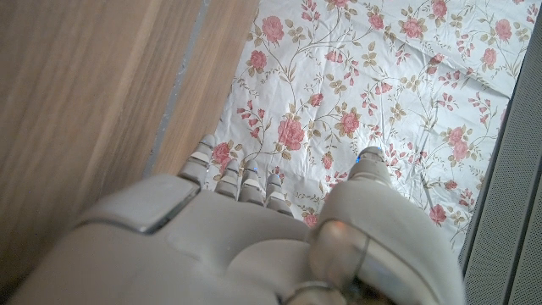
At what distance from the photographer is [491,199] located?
1117 mm

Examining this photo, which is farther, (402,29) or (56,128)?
(402,29)

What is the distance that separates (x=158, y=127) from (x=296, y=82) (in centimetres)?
41.4

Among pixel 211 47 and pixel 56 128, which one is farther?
pixel 211 47

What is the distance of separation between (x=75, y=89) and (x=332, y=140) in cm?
52.6

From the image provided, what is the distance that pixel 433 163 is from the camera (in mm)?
598

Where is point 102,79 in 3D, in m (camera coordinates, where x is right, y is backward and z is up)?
(-0.125, -0.136, 0.053)

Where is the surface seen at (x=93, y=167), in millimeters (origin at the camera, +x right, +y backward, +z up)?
(-148, -154, -6)

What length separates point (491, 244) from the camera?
1.048 meters

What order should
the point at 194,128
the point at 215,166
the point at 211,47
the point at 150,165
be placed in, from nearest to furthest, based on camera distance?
the point at 150,165 → the point at 211,47 → the point at 194,128 → the point at 215,166

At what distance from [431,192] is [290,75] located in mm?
563

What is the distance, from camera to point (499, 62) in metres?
0.605

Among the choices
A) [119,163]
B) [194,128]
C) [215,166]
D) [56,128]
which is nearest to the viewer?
[56,128]

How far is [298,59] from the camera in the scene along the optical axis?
0.541 m

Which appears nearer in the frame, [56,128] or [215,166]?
[56,128]

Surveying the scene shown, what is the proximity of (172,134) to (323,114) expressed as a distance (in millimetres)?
418

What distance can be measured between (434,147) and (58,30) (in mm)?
797

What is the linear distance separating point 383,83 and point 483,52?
34.4 centimetres

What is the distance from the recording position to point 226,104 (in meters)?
0.521

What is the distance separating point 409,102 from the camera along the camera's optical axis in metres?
0.586

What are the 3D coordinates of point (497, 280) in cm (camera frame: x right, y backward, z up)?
(115.4, -97.8, -57.9)

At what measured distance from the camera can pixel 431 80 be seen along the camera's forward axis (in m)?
0.597

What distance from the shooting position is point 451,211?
61.8 cm
